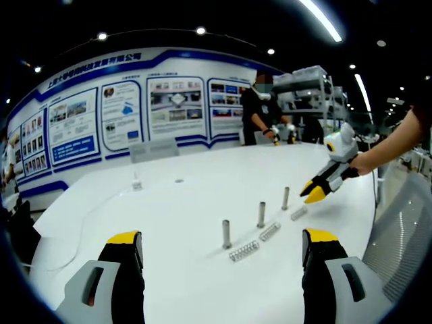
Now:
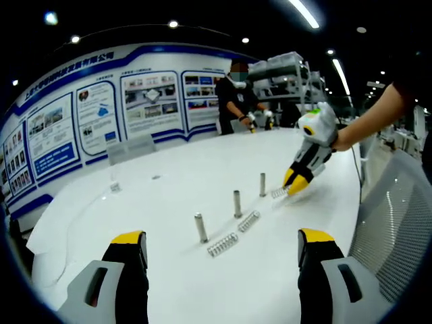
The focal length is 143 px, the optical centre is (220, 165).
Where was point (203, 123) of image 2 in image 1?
[226, 131]
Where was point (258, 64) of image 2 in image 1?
[283, 76]
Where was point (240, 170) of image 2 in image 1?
[263, 182]
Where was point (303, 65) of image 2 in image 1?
[326, 79]
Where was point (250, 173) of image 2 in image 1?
[273, 184]
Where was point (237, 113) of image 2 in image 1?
[261, 125]
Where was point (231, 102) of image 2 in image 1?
[255, 114]
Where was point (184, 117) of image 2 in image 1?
[208, 123]
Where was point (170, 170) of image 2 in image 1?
[193, 175]
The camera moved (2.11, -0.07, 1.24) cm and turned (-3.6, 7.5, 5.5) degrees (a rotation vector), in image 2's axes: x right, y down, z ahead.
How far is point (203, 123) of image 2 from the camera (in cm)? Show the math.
Match in image 1: (226, 131)
Lens distortion: small
With the camera's turn undone = (226, 131) rotated by (3.6, -7.5, -5.5) degrees = (203, 122)
Disparity in y = 122 − 123 = -1 px, too small to triangulate
Estimated depth ≈ 249.3 cm
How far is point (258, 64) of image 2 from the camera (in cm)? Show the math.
Match in image 1: (283, 76)
Lens distortion: too large to triangulate
Estimated depth ≈ 218.8 cm
